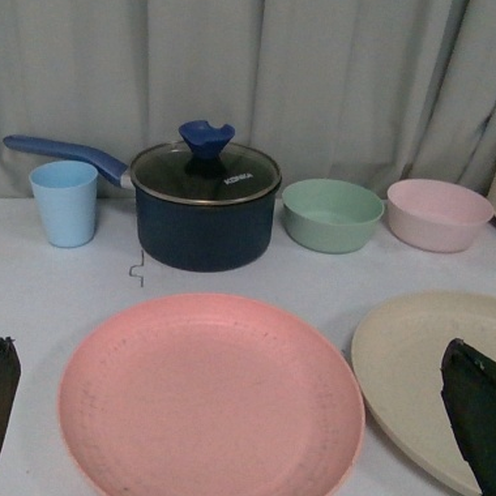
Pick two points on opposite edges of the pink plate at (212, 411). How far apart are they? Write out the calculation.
Physical size ≈ 22.1 cm
Edges: (59, 415), (363, 415)
Size in pixels = 363 - 59 = 304 px
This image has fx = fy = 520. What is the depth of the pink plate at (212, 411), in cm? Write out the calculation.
Distance = focal length * physical size / size in pixels = 520 * 22.1 / 304 = 37.8 cm
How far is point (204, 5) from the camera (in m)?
0.56
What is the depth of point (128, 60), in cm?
60.0
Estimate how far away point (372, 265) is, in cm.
59.1
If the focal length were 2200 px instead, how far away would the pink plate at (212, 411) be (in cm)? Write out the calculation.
Distance = focal length * physical size / size in pixels = 2200 * 22.1 / 304 = 159.9 cm
